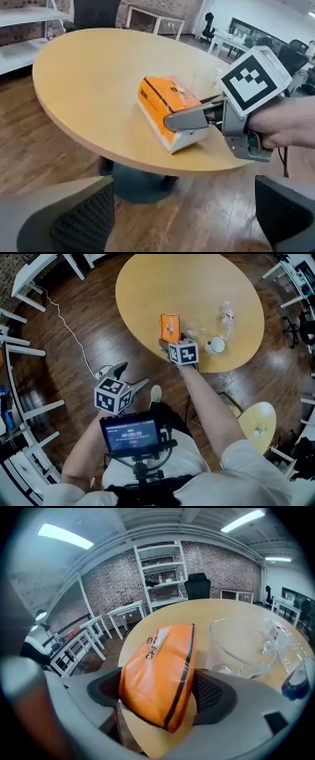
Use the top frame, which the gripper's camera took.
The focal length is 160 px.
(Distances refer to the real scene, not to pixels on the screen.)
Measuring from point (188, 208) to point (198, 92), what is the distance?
0.781 m

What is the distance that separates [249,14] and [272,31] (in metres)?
1.020

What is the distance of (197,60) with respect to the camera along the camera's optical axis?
0.798 meters

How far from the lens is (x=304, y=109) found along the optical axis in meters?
0.146

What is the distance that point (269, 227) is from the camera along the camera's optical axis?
8.9 cm

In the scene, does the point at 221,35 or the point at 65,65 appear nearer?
the point at 65,65

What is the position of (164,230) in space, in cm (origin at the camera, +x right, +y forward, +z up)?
(2.2, 85.1, -58.8)

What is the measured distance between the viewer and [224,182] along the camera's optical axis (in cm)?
114.7

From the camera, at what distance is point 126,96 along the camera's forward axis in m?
0.412

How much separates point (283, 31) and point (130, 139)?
19.857 feet

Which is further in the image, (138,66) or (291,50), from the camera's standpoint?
(291,50)

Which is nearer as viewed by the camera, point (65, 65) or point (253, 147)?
point (253, 147)

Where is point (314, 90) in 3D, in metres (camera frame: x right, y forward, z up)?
(3.885, 2.735, 0.735)

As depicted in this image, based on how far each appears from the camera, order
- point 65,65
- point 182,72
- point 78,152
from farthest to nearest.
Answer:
point 78,152 → point 182,72 → point 65,65

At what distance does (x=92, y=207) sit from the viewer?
92mm

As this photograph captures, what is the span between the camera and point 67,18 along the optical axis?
1450 millimetres

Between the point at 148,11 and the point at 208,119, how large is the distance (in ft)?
9.957

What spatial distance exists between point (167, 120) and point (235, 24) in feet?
19.525

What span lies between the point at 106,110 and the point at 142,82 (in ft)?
0.331

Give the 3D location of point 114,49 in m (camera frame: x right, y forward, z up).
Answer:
(-0.196, 0.637, 0.322)

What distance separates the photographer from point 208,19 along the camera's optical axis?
4486 mm

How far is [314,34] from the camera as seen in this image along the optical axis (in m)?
3.026

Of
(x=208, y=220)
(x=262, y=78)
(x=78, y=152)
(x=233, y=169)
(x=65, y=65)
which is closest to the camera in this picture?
(x=262, y=78)
